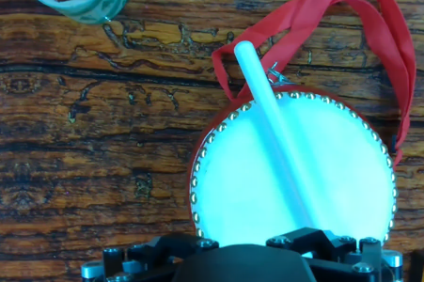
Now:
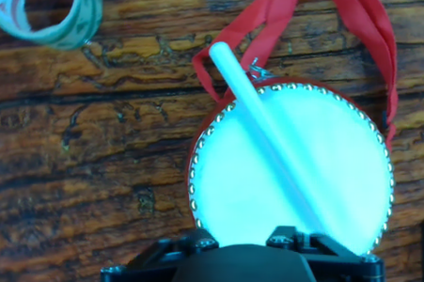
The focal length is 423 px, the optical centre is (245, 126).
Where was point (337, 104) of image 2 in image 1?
[352, 121]
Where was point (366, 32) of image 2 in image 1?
[388, 54]
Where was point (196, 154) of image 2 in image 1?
[204, 148]
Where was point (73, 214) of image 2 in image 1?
[68, 187]
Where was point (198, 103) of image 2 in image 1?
[211, 98]
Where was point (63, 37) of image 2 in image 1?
[87, 11]
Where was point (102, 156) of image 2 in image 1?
[106, 134]
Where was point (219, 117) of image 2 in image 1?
[233, 115]
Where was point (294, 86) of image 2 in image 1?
[312, 96]
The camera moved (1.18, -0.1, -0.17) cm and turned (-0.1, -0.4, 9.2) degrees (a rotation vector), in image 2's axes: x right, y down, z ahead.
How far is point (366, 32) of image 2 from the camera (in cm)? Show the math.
In image 1: (388, 54)
Lens distortion: small
Without the rotation = (388, 54) rotated by (0.1, 0.4, -9.2) degrees = (378, 31)
Shift in x = 378 - 366 = 12 px
Pixels from centre = 378 - 245 = 133 px
Depth = (focal length * move right - pixels from centre * move ahead) / shift = (423 * 1.18 - 133 * (-0.17)) / 12 = (499.14 - (-22.61)) / 12 = 521.75 / 12 = 43.5 cm
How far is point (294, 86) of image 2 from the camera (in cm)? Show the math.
In image 1: (312, 96)
Lens distortion: small
Without the rotation = (312, 96) rotated by (0.1, 0.4, -9.2) degrees = (309, 85)
Shift in x = 309 - 294 = 15 px
Pixels from centre = 309 - 245 = 64 px
Depth = (focal length * move right - pixels from centre * move ahead) / shift = (423 * 1.18 - 64 * (-0.17)) / 15 = (499.14 - (-10.88)) / 15 = 510.02 / 15 = 34.0 cm
